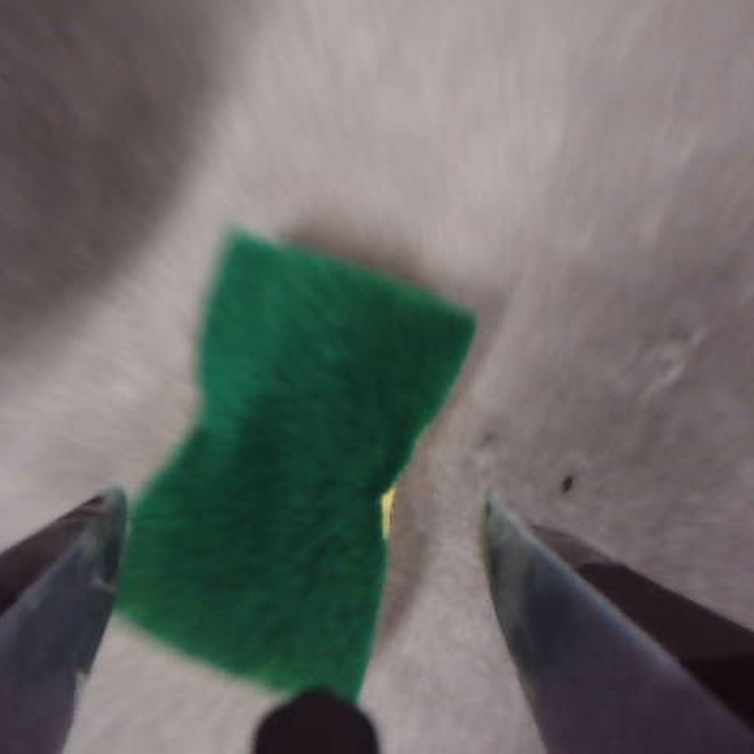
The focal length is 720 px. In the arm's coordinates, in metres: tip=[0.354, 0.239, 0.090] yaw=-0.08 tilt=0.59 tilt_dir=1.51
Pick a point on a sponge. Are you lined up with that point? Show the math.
Sponge: pixel (254, 560)
Where the gripper would land: (304, 510)
Offset right in the picture ≈ -0.012 m
Offset up in the picture ≈ -0.012 m
Picture right, in the arm's axes = (cos(yaw), sin(yaw)) = (cos(-0.08), sin(-0.08)) = (0.997, -0.080)
Picture up, in the arm's axes = (-sin(yaw), cos(yaw)) = (0.080, 0.997)
Move = offset right × picture right + offset up × picture up = -0.012 × (0.997, -0.080) + (-0.012) × (0.080, 0.997) = (-0.013, -0.011) m
Target = tip + move = (0.354, 0.239) + (-0.013, -0.011) = (0.341, 0.228) m
Length of the move = √((-0.013)² + (-0.011)²) = 0.017 m
Lined up (within 0.02 m)? 0.017 < 0.02, so yes
